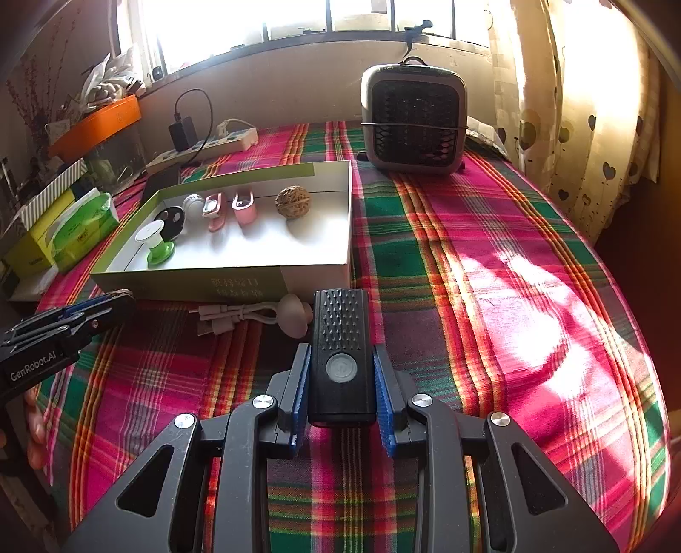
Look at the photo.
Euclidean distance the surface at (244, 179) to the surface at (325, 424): 247 millimetres
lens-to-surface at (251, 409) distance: 73 millimetres
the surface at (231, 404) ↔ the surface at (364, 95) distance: 304 millimetres
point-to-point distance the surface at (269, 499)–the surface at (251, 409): 67 millimetres
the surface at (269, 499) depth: 92 millimetres
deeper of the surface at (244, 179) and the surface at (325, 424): The surface at (244, 179)
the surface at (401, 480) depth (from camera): 95 millimetres
